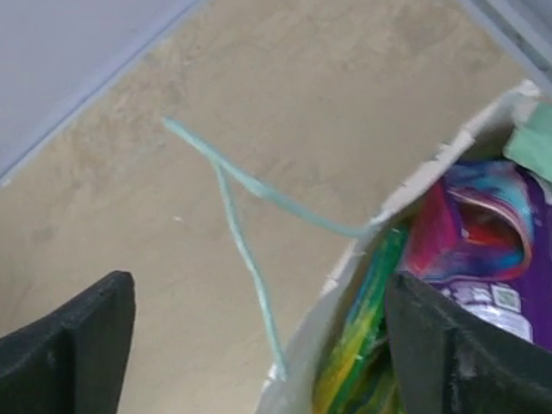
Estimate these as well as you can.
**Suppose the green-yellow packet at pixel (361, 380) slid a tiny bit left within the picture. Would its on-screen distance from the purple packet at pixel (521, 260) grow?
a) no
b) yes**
b

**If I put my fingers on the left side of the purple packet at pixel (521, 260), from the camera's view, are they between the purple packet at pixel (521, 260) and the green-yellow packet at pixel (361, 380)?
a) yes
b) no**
a

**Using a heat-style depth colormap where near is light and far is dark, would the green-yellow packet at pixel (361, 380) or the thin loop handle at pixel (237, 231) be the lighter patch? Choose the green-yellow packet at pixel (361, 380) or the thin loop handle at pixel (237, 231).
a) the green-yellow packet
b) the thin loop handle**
a

